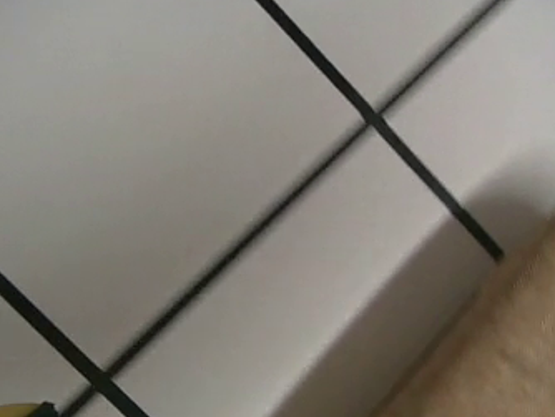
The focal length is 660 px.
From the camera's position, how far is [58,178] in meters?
0.170

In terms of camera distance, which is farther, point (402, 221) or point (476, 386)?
point (402, 221)

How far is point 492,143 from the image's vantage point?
18.6 cm

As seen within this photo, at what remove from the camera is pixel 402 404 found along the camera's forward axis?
154mm

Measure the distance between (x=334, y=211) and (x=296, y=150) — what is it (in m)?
0.020

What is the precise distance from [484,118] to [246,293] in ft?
0.277

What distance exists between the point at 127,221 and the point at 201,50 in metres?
0.049

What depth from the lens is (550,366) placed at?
5.95 inches

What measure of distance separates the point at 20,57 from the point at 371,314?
0.368ft

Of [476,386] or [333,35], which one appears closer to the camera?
[476,386]

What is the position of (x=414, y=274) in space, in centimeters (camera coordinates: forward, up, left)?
(18.0, -1.8, -3.8)

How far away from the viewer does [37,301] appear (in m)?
0.168

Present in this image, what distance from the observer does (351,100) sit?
181 millimetres

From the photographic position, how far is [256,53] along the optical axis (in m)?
0.178

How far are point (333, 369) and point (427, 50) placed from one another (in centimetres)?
9.3

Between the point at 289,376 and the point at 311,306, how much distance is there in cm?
1.9

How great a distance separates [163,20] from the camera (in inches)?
6.92

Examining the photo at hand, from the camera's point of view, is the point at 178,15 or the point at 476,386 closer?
the point at 476,386

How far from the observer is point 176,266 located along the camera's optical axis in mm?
173

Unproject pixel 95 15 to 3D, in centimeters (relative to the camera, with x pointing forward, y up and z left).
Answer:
(17.4, 5.0, 4.7)

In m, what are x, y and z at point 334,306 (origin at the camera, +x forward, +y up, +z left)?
(0.177, -0.026, -0.016)
